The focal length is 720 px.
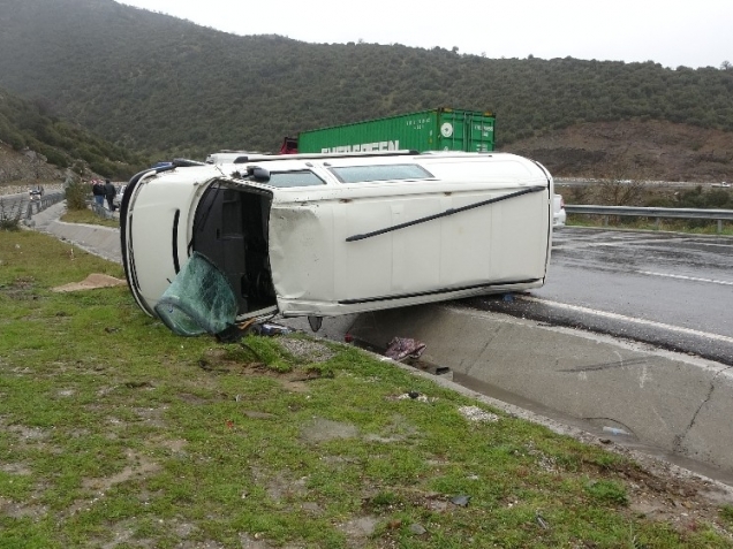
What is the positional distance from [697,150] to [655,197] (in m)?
17.7

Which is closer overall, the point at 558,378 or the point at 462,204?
the point at 558,378

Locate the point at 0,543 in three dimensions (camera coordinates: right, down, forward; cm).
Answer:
(-160, 118, 316)

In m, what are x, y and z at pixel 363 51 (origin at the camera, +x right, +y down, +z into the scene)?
(-0.29, -23.17, 74.51)

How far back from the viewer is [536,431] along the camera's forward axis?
15.6 ft

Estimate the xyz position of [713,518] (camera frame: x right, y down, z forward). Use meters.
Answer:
(1.76, 1.23, 3.62)

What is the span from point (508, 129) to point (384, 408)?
5025 cm

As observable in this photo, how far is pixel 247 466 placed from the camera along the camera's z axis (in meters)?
4.08

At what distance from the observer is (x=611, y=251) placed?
1396 cm

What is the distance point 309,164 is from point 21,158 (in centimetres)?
6209

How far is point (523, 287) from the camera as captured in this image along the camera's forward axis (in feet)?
27.2

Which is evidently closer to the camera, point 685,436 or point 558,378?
point 685,436

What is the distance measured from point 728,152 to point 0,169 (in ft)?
174

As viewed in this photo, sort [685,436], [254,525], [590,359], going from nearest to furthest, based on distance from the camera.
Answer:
[254,525]
[685,436]
[590,359]

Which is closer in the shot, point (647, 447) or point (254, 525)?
point (254, 525)

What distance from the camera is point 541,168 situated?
8379mm

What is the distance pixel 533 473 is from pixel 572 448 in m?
0.55

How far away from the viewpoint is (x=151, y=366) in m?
6.24

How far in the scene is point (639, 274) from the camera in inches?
422

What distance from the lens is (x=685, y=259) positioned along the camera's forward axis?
12354mm

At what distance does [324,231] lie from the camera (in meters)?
6.79

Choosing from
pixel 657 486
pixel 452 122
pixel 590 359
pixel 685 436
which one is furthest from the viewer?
pixel 452 122

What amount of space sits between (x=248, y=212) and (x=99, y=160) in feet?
205
